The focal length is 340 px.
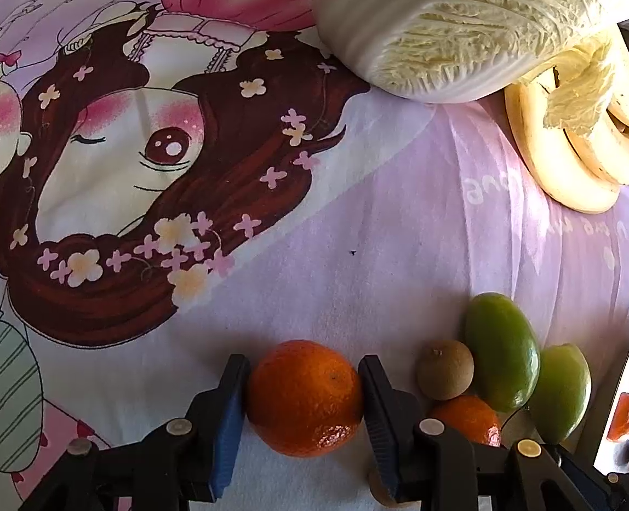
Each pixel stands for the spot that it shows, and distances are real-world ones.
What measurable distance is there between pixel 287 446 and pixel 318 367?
0.028 metres

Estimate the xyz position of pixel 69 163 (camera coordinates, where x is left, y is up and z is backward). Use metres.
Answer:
(0.111, 0.044, -0.119)

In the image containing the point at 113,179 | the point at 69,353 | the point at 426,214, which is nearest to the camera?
the point at 69,353

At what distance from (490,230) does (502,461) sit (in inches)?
4.78

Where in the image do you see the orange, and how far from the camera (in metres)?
(303, 397), 0.093 metres

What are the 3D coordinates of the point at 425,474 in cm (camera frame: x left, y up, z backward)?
(-2.6, -4.9, -6.2)

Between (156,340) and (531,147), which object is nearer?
(156,340)

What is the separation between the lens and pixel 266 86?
0.148 metres

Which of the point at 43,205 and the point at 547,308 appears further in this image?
the point at 547,308

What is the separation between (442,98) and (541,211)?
9.5cm

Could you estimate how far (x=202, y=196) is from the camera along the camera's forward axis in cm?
13.0

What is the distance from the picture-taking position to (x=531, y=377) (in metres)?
0.120

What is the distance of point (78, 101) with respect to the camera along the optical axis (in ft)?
0.405

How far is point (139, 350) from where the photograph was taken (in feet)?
0.365

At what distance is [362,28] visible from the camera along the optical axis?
0.119 m

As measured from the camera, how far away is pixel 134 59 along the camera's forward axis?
5.26 inches

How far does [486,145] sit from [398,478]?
0.177m

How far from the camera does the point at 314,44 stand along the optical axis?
16.5 centimetres
